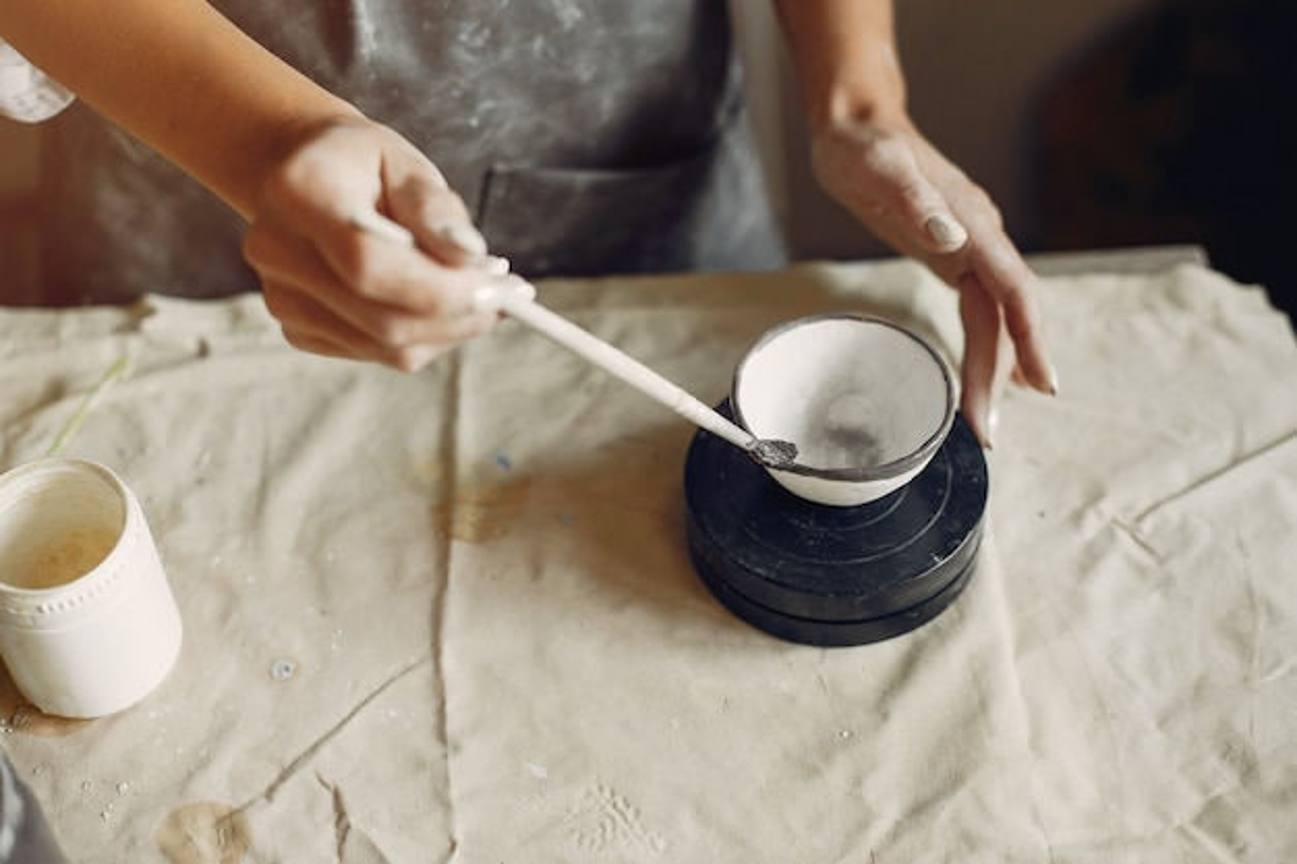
What's the camera's distance to the white ceramic bowl at (846, 405)?
(a) 0.944 m (b) 1.530 m
Answer:
(a)
the spot at pixel (191, 527) further than 1.8 m from cam
(a) No (b) Yes
Answer:
(a)
Looking at this photo, what's the depth of the spot at pixel (1233, 394)?
(a) 2.107 m (b) 0.988 m
Answer:
(b)
Tell me the distance from the viewpoint to the spot at pixel (730, 688).
(a) 0.880 m (b) 0.467 m (c) 1.660 m
Answer:
(a)
Give an estimate of the distance between the spot at pixel (730, 688) and the white ceramic bowl at (846, 405).
(a) 0.289 m (b) 0.151 m
Answer:
(b)
